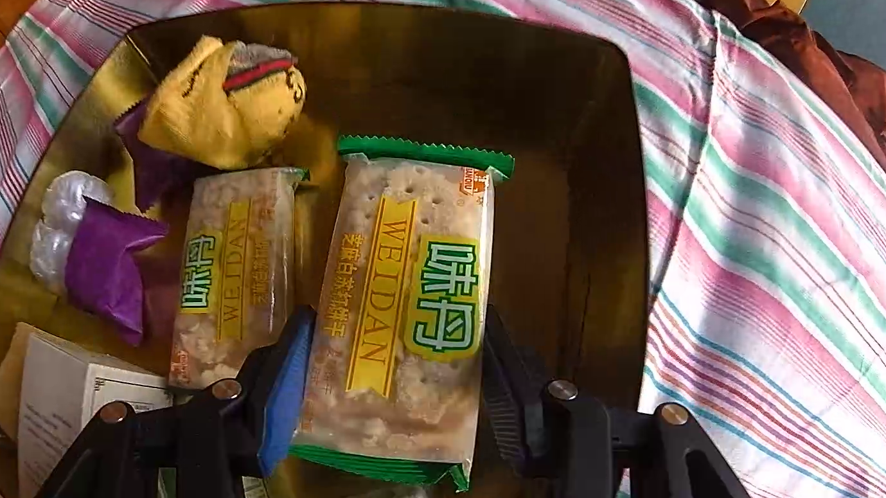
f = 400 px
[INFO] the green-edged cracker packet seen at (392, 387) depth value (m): 0.097
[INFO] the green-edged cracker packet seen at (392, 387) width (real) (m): 0.046
